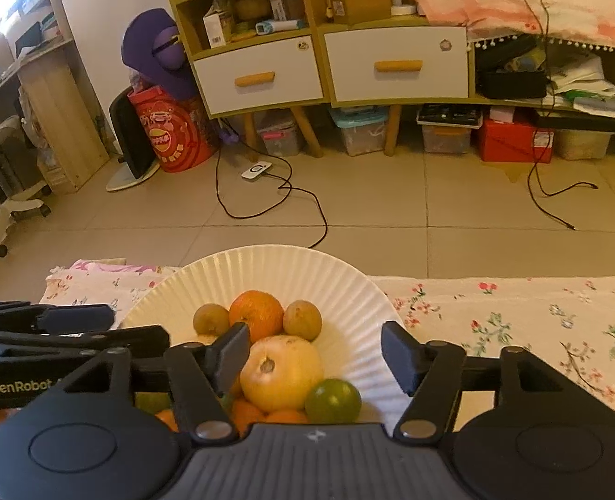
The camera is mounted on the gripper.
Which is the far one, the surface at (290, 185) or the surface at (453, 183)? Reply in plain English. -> The surface at (290, 185) is more distant.
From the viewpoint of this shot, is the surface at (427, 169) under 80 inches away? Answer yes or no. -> yes
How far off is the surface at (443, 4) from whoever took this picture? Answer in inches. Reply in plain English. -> Estimated at 25.8 inches.
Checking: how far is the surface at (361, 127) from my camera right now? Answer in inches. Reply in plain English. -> Close to 37.8 inches.
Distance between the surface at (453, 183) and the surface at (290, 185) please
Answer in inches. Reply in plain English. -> 18.0 inches
